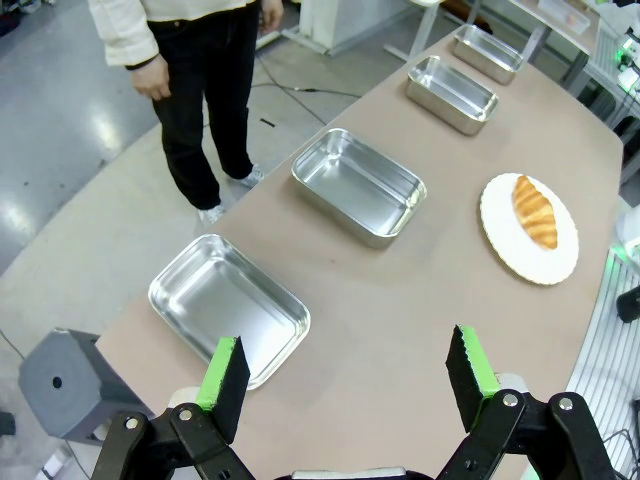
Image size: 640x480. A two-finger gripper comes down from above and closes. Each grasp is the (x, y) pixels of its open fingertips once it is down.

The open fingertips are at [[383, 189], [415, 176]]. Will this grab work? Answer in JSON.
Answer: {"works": true}

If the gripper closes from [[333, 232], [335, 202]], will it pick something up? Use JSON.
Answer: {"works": true}

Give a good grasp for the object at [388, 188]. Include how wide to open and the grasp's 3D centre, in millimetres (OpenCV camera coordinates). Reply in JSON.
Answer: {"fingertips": [[398, 204], [428, 210]], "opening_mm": 50, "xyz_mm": [144, -58, 543]}

